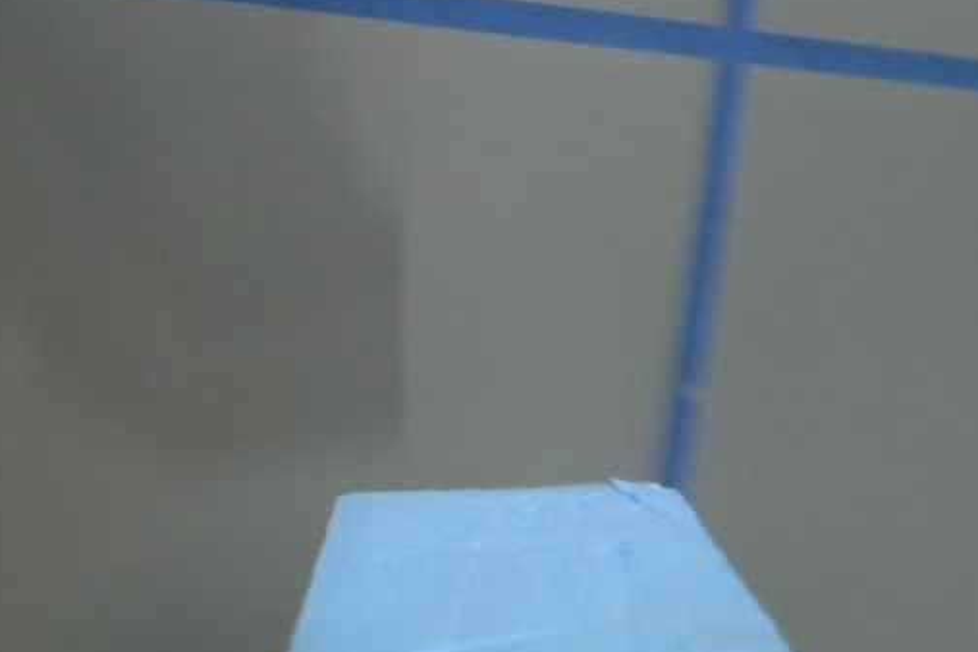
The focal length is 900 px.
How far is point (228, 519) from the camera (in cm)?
24.2
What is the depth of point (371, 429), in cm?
24.8
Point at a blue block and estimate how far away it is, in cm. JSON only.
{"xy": [656, 573], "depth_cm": 15.3}
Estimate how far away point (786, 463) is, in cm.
27.3
